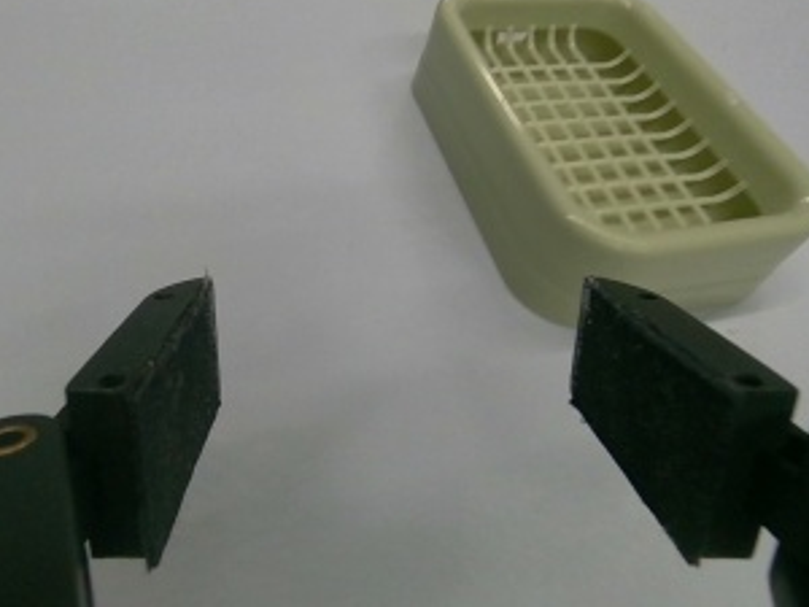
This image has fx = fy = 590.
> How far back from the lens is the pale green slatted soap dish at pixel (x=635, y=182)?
0.177 m
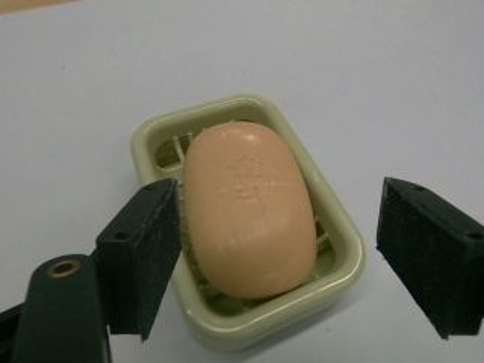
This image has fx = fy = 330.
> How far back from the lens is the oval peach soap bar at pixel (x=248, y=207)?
0.138 m
